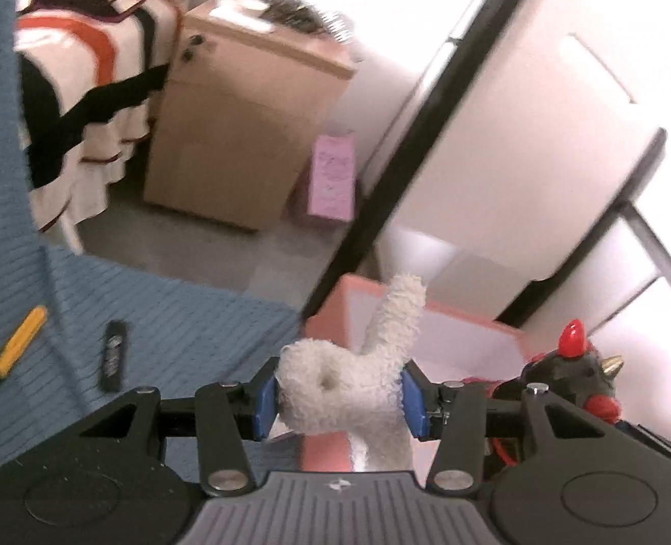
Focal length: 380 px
### farther from camera: the surface at [170, 407] or the surface at [627, 234]?
The surface at [627, 234].

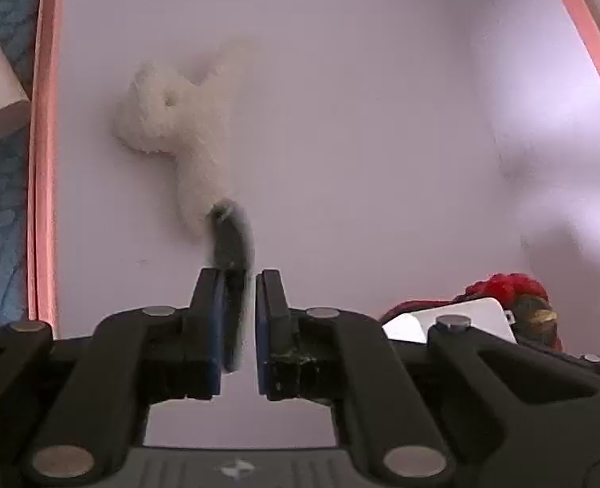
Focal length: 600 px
### farther from camera: the surface at [598, 171] or the surface at [171, 96]?
The surface at [598, 171].

